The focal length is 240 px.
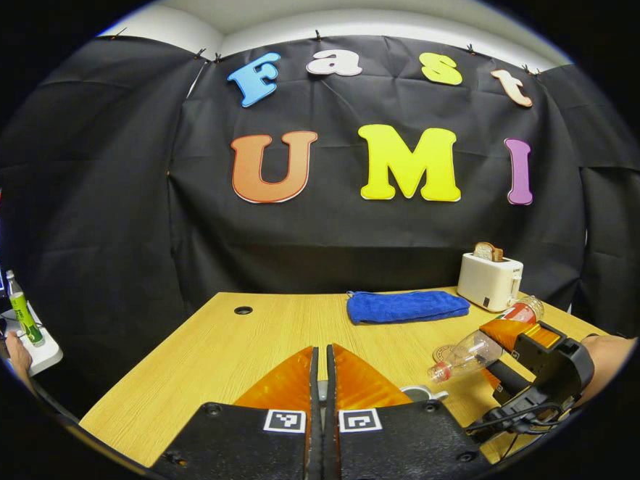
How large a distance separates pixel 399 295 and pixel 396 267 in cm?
11.5

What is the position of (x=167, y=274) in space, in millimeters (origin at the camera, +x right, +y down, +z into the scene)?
(-561, 135, 713)

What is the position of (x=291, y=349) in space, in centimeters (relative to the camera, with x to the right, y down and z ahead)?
(-5.9, 24.8, 41.6)

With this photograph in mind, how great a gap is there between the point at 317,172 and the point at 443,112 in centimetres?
56.0

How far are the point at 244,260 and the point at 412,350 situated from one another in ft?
1.965

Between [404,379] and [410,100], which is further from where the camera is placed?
[410,100]

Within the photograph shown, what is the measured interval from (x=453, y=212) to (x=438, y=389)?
24.05 inches

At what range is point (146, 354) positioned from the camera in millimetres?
554

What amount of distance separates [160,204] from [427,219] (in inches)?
36.47

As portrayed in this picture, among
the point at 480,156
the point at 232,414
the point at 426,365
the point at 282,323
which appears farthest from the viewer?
the point at 480,156

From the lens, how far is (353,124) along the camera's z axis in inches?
27.31

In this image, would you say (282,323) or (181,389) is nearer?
(181,389)

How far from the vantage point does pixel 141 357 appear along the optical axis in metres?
0.532

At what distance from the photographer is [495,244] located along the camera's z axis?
2.201 ft

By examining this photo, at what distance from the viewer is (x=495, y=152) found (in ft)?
2.060

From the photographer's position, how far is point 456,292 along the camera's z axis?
66.9cm

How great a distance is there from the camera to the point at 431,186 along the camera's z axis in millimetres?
673

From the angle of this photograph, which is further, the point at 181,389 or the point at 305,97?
the point at 305,97

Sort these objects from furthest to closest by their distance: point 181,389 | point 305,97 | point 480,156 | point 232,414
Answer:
point 305,97 → point 480,156 → point 181,389 → point 232,414

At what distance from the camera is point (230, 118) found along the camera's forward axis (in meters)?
0.745

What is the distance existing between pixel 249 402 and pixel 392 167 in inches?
29.48

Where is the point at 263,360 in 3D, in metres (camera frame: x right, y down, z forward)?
(-0.108, 0.254, 0.372)

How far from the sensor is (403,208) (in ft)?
2.277
